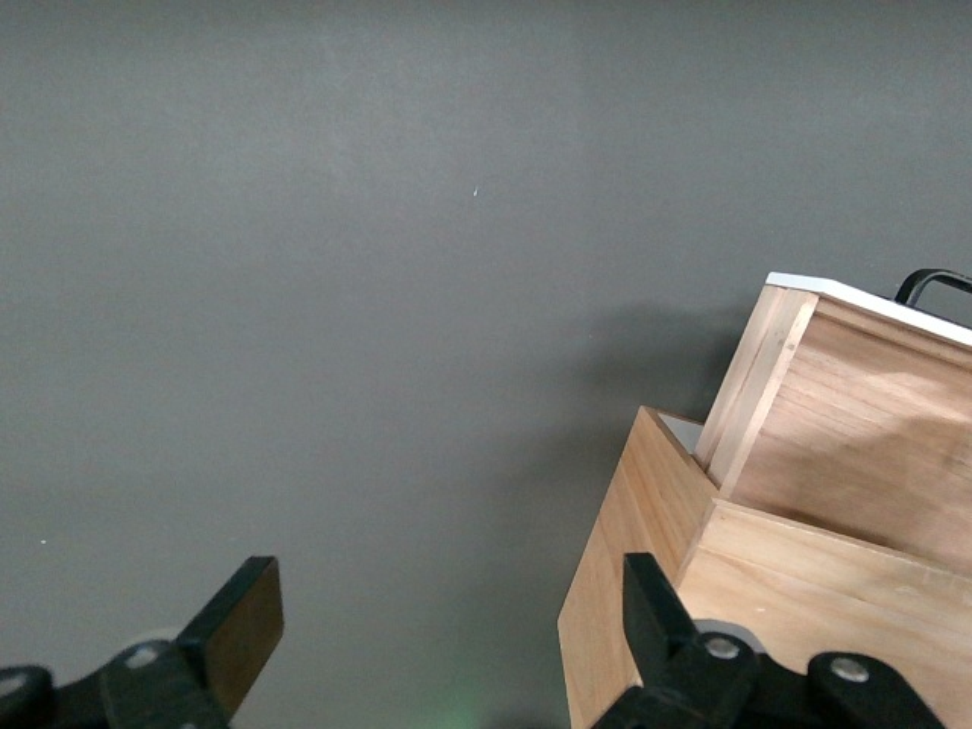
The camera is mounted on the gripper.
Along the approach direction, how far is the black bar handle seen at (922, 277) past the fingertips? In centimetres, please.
About 22.9 cm
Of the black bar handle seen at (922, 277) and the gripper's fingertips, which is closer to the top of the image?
The black bar handle seen at (922, 277)
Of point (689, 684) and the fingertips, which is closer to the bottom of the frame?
Point (689, 684)
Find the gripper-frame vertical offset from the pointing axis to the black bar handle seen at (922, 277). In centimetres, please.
Up 10.4 cm
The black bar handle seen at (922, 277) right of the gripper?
Yes
